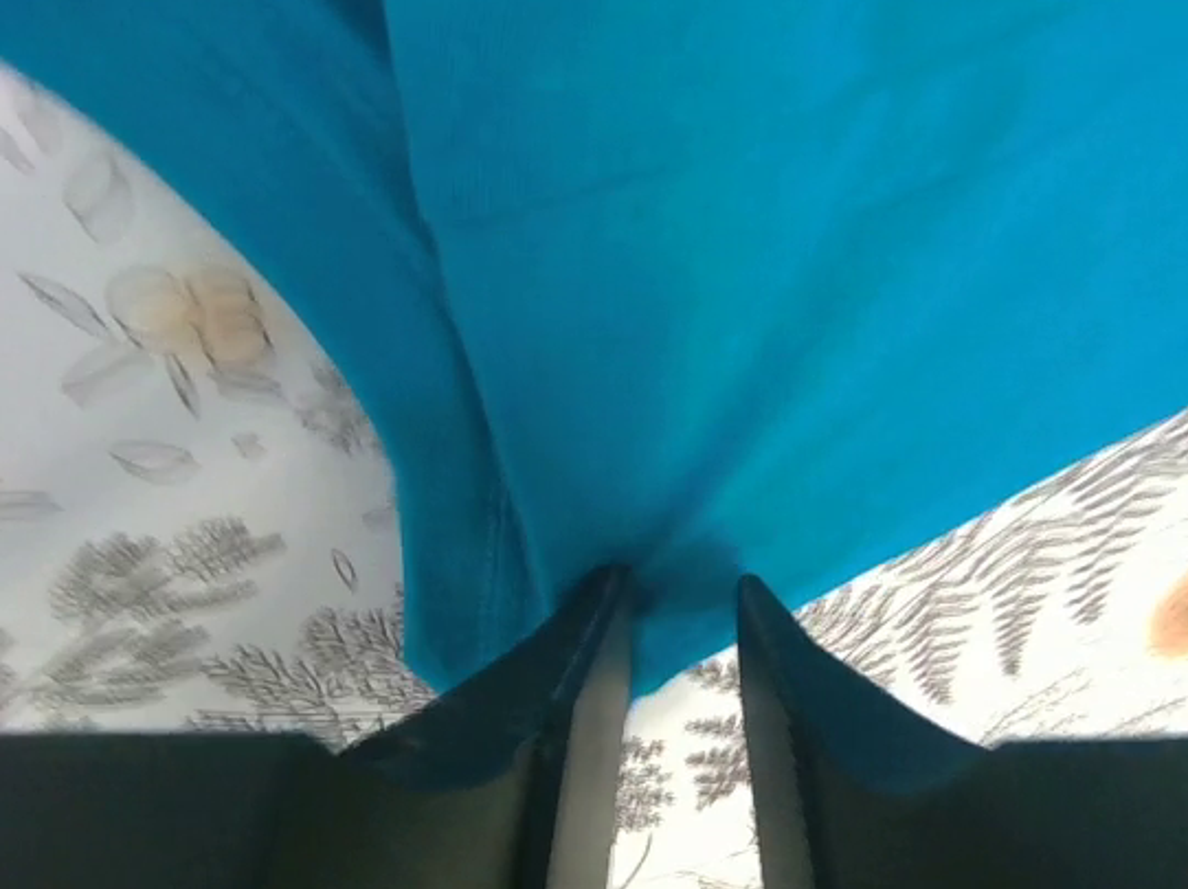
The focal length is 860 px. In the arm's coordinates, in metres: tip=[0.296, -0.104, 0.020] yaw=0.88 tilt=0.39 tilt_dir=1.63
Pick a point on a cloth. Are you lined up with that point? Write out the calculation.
Cloth: pixel (631, 229)
Spot straight below the gripper: (669, 568)
Offset right in the image ~ -0.005 m
Offset up in the image ~ 0.061 m
Image right, in the arm's axes = (cos(yaw), sin(yaw)) = (cos(0.88), sin(0.88)) = (0.637, 0.771)
Image up, in the arm's axes = (-sin(yaw), cos(yaw)) = (-0.771, 0.637)
Move = offset right * image right + offset up * image up = -0.005 * (0.637, 0.771) + 0.061 * (-0.771, 0.637) = (-0.050, 0.035) m
Goal = tip + move = (0.296, -0.104) + (-0.050, 0.035) = (0.246, -0.069) m
Length of the move = sqrt((-0.050)**2 + 0.035**2) = 0.061 m
Lined up (within 0.02 m)? 0.061 >= 0.02, so no
